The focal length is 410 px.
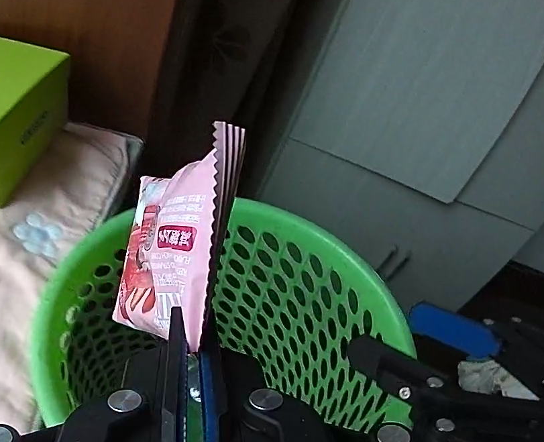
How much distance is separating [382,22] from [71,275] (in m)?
0.540

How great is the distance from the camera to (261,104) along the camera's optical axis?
30.45 inches

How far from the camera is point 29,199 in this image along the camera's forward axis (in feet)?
1.055

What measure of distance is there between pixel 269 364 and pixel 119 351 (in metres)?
0.165

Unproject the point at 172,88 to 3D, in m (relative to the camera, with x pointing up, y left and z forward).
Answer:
(0.147, 0.106, 0.431)

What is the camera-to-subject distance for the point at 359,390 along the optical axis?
328mm

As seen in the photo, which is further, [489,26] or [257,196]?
[257,196]

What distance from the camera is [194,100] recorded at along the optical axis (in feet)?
2.443

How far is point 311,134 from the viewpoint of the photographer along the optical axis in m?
0.690

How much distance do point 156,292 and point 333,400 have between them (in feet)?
0.935

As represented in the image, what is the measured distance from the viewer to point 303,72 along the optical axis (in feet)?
2.098

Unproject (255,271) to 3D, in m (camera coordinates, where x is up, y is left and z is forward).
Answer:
(-0.048, 0.015, 0.392)

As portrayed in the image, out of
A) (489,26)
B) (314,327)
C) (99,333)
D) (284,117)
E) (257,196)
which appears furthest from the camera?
(257,196)

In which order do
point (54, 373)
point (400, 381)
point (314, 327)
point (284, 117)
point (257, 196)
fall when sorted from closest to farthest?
point (400, 381), point (54, 373), point (314, 327), point (284, 117), point (257, 196)

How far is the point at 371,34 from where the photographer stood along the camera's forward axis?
1.860 ft

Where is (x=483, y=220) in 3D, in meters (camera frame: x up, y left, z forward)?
(0.001, -0.467, 0.822)

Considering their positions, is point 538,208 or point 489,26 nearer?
point 489,26

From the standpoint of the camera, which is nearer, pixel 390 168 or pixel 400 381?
pixel 400 381

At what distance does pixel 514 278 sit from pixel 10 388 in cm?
188.8

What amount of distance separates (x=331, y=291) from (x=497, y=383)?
0.518 metres

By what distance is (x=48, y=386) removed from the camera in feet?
0.646

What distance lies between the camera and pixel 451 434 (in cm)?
12.0

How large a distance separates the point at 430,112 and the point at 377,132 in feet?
0.332
